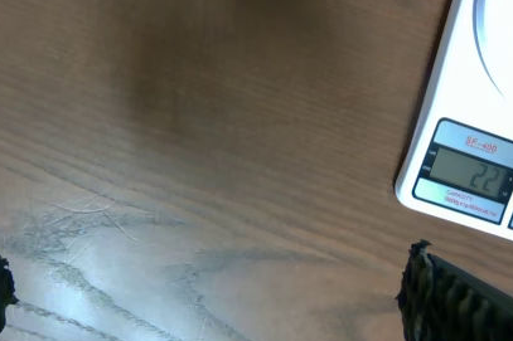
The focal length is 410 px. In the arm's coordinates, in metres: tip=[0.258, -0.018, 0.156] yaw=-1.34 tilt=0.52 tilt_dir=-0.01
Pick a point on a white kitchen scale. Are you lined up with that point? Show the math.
White kitchen scale: at (506, 167)
Spot straight below the gripper: (172, 197)
Offset right in the image ≈ 0.216 m
Offset up in the image ≈ 0.020 m
Image right, in the arm's axes = (cos(yaw), sin(yaw)) = (cos(-1.34), sin(-1.34)) = (0.229, -0.973)
Image up, in the arm's axes = (-sin(yaw), cos(yaw)) = (0.973, 0.229)
Move = offset right × image right + offset up × image up = 0.216 × (0.229, -0.973) + 0.020 × (0.973, 0.229) = (0.069, -0.206) m
Goal = tip + move = (0.258, -0.018) + (0.069, -0.206) = (0.327, -0.224) m
Distance to move = √(0.069² + (-0.206)²) = 0.217 m
Lined up (within 0.02 m)? 0.217 ≥ 0.02, so no
